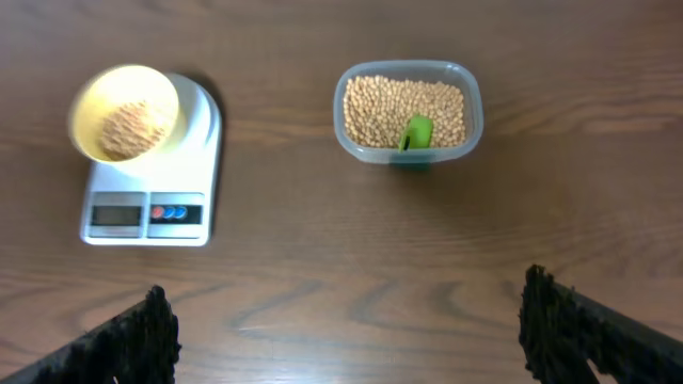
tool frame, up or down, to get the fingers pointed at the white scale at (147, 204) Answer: Down.
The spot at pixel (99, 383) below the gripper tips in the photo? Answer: Yes.
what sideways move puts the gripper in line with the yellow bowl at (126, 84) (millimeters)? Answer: 255 millimetres left.
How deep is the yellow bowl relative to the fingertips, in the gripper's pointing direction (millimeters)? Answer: 351 millimetres.
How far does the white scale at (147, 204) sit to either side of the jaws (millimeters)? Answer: 231 millimetres left.
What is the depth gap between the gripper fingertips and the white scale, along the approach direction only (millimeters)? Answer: 296 millimetres.
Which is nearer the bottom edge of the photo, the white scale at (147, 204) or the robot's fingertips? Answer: The robot's fingertips.
